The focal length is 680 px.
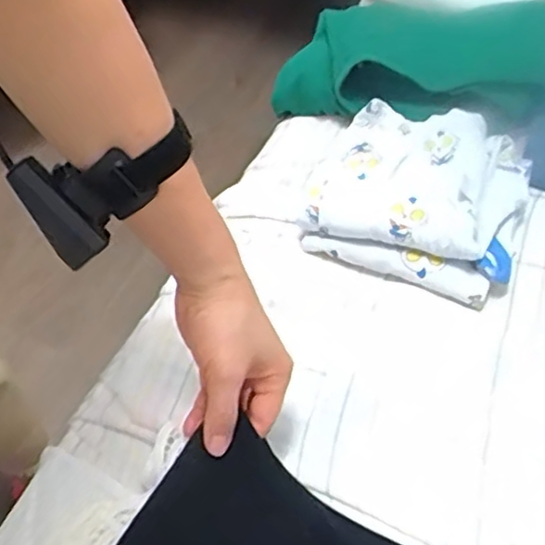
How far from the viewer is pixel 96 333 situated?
107.0 centimetres

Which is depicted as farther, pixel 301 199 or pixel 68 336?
pixel 68 336

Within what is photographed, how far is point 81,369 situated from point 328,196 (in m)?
0.661

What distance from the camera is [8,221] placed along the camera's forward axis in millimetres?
1178

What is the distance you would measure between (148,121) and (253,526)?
0.787 feet

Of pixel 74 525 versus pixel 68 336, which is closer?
pixel 74 525

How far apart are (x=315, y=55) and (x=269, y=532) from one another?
519 mm

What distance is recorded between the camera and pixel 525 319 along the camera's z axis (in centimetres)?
54.3

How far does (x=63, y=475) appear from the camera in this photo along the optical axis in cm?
47.8

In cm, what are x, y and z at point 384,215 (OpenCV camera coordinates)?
(9.1, -4.7, 55.8)

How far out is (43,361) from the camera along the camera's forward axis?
113.9cm

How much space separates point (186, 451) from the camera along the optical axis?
1.381ft

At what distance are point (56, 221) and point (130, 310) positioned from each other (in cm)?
65.5

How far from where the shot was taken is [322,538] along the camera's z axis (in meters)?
0.404

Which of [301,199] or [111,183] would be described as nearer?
[111,183]

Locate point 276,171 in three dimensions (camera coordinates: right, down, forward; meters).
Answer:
(0.004, -0.100, 0.664)

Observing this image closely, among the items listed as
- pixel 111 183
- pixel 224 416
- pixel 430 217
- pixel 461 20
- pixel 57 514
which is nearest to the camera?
pixel 111 183

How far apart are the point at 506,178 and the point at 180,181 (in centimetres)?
32.0

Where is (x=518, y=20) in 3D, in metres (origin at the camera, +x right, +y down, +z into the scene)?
(0.256, -0.262, 0.707)

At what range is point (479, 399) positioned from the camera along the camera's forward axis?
50.2cm

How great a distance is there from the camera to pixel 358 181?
583mm

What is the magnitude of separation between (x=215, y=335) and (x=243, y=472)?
0.086 metres

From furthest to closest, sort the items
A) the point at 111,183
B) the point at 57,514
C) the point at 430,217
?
the point at 430,217 → the point at 57,514 → the point at 111,183
